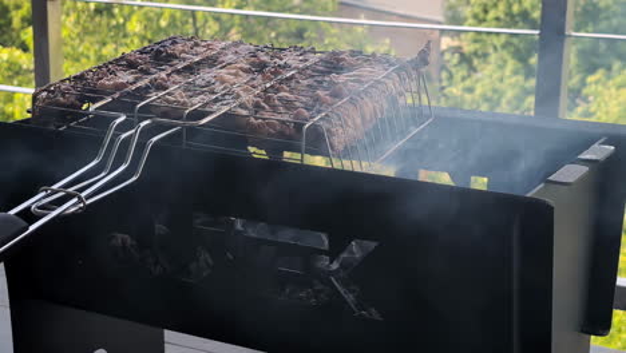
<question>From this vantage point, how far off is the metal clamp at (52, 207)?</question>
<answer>1.30 m.</answer>
